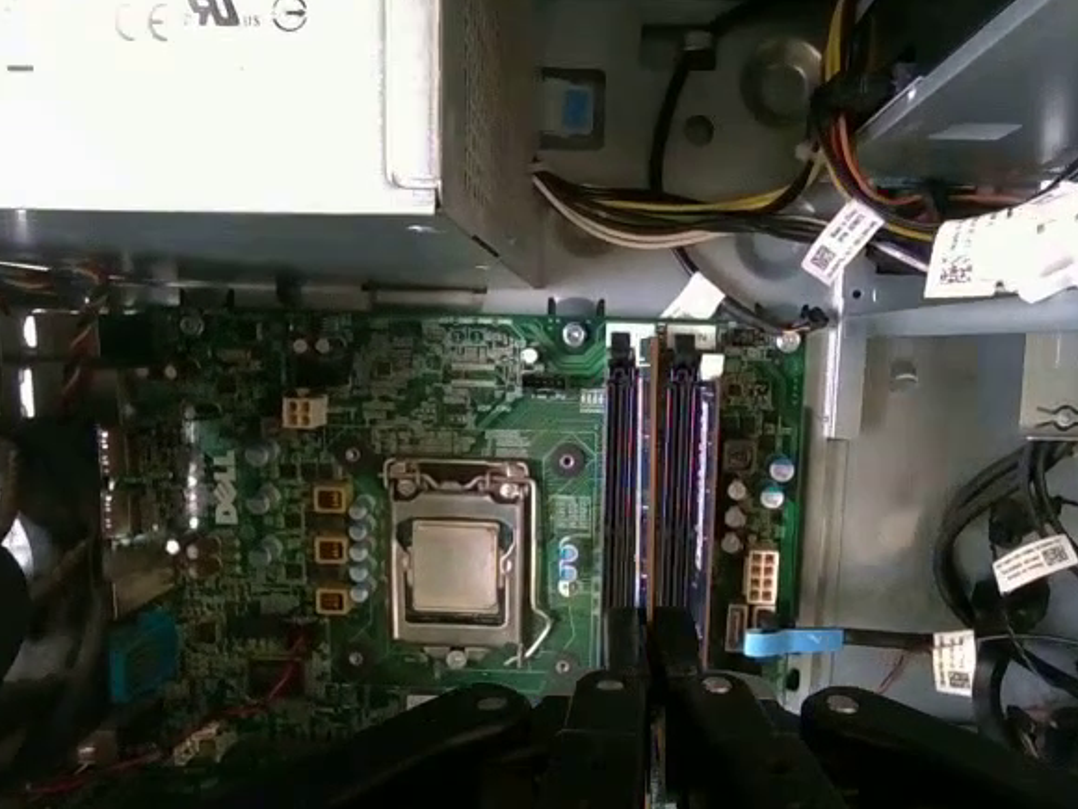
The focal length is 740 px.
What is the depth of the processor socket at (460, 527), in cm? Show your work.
Actual span ≈ 6.6 cm
Edges: (460, 460), (460, 646)
Span in pixels = 646 - 460 = 186 px
Depth = focal length · actual span / span in pixels = 740 · 6.6 / 186 = 26.3 cm
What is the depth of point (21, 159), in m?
0.107
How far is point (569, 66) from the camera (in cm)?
24.6
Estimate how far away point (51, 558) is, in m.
0.193
